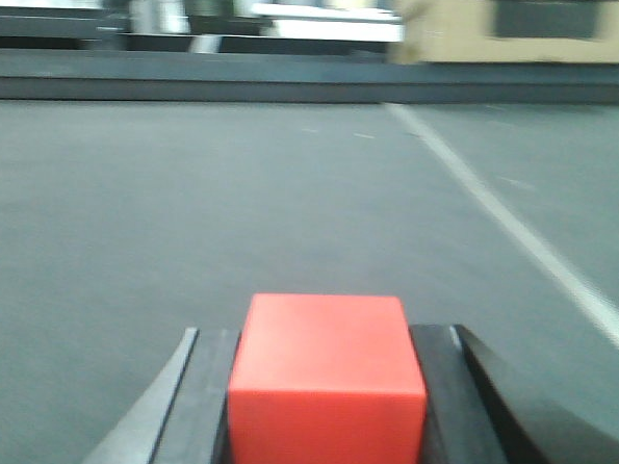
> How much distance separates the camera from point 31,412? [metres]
Around 0.349 m.
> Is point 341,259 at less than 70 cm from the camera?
Yep
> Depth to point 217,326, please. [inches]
Close to 17.0 in.
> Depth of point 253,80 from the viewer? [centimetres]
I'd estimate 93.7 cm.
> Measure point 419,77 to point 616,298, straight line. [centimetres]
Around 83.6 cm, point to point.
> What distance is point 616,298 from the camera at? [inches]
About 19.2 in.
